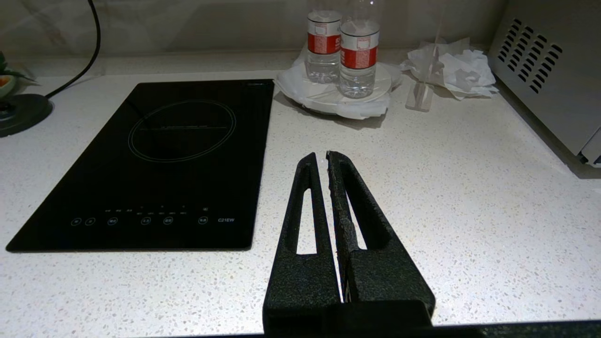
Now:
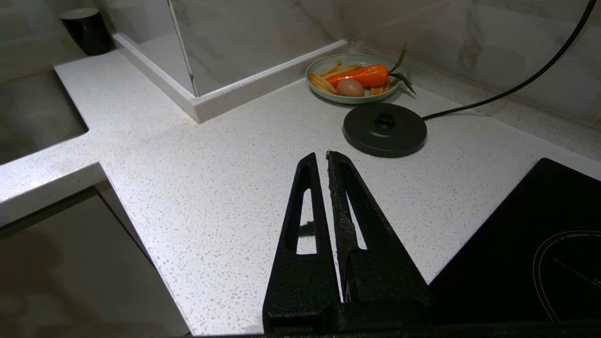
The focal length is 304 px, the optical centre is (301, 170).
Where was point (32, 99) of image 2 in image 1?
out of view
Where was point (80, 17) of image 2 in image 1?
out of view
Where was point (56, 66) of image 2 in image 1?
out of view
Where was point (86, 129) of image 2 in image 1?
out of view
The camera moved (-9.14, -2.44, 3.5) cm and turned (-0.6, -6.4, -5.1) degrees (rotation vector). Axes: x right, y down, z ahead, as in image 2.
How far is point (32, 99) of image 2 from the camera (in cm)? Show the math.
Match in image 1: out of view, so can't triangulate
Estimated depth ≈ 78.4 cm
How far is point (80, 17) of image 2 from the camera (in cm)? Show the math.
Match in image 1: out of view, so can't triangulate
Estimated depth ≈ 74.9 cm
